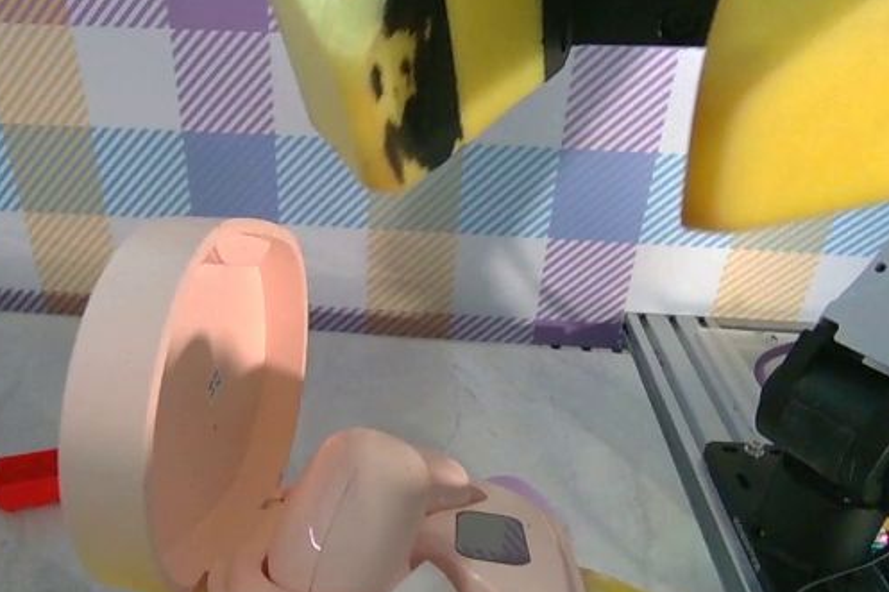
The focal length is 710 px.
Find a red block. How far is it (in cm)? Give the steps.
Position in the image: (24, 478)
Edge pixels: (20, 455), (28, 507)
Span in pixels = √((28 − 20)² + (507 − 455)²) = 53 px
Physical span ≈ 3.5 cm
Distance = focal length × physical span ÷ span in pixels = 710 × 3.5 ÷ 53 = 46.9 cm
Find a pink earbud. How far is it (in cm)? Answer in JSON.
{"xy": [365, 490], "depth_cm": 6.9}
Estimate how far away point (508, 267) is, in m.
0.702
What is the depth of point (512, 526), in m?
0.083
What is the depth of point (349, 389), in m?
0.587
